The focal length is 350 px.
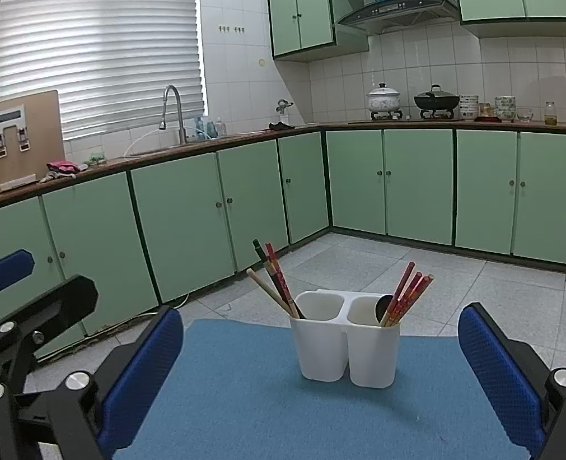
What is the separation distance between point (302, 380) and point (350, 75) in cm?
259.0

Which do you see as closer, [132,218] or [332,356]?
[332,356]

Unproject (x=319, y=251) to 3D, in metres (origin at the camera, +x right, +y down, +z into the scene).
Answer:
(0.234, 0.138, 2.222)

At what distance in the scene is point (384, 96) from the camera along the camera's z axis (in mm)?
2078

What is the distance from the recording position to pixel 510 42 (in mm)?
1590

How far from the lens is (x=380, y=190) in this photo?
2.101 m

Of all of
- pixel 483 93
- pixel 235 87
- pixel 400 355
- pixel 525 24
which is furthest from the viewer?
pixel 235 87

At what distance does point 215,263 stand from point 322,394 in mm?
1431

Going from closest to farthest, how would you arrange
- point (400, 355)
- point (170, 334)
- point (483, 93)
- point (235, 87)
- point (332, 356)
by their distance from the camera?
point (170, 334)
point (332, 356)
point (400, 355)
point (483, 93)
point (235, 87)

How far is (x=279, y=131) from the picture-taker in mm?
2018

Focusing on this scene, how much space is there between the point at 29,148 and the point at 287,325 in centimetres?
142.8

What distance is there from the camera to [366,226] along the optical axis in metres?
2.277

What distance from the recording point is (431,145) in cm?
175.3

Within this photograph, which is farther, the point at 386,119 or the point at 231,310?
the point at 386,119

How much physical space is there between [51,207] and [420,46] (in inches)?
96.11

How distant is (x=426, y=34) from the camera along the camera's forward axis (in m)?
1.986

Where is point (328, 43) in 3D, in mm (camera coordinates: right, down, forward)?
(291, -1281, 2118)

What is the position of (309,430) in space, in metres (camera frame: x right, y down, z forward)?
(0.028, 0.260, 0.390)

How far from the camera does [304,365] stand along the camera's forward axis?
1.567ft

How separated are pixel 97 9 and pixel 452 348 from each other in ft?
7.571

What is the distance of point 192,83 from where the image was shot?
2099 mm

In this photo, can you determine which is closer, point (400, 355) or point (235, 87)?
point (400, 355)

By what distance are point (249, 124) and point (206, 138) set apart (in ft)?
1.313
